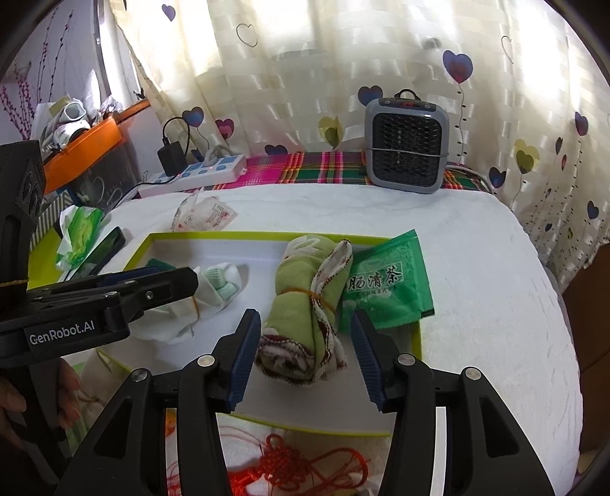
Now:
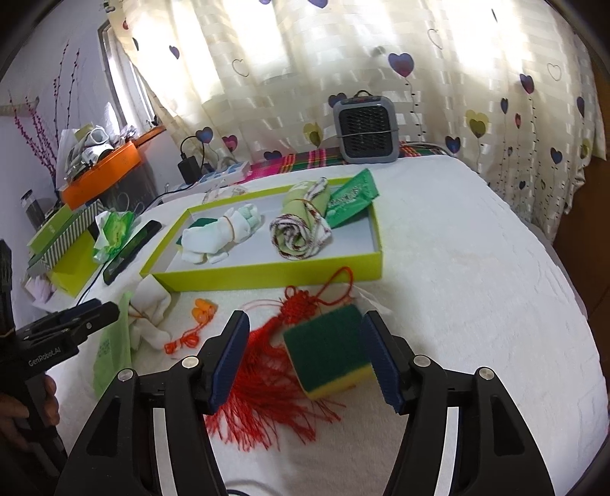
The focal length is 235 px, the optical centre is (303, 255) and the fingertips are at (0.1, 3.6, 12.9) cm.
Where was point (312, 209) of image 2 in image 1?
[322, 317]
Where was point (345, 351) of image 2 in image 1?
out of view
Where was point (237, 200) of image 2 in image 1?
[213, 237]
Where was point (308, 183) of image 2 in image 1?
[320, 243]
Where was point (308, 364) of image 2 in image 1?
out of view
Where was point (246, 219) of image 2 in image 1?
[218, 289]
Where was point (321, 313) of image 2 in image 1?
[313, 484]
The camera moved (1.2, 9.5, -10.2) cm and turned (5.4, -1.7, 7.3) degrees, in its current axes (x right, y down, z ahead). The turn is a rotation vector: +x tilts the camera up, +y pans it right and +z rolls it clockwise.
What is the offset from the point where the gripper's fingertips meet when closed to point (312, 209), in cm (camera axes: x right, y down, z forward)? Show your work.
Same point in image 1: (322, 317)
Lens distortion: small
Without the rotation = (322, 317) rotated by (-5.4, 1.7, -7.3) degrees = (339, 338)
Disparity in y = 338 − 209 = 129 px
Pixels from centre = 338 − 255 = 83 px
Depth = (focal length × move down − pixels from centre × move ahead) ÷ disparity = (235 × 9.5 − 83 × (-10.2)) ÷ 129 = (2232.5 − (-846.6)) ÷ 129 = 3079.1 ÷ 129 = 23.9 cm
Right of the camera = (x − centre x) × depth ÷ focal length = (312 − 303) × 23.9 ÷ 235 = 0.9 cm
Down from the camera = (y − centre y) × depth ÷ focal length = (209 − 255) × 23.9 ÷ 235 = -4.7 cm
Offset = (right, down, depth) − fingertips = (0.9, -4.7, 23.9) − (0.1, 3.6, 12.9) = (0.8, -8.3, 11.0) cm
Is that point where the fingertips would close? no
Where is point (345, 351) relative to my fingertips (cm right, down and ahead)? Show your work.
Same point in image 1: out of view, so can't triangulate
Estimated depth ≈ 13.3 cm
Right of the camera ≈ 2.5 cm
Down from the camera ≈ 5.8 cm
Offset = (right, down, depth) − fingertips = (2.5, 5.8, 13.3) − (0.1, 3.6, 12.9) = (2.4, 2.2, 0.4) cm
Is that point where the fingertips would close? no
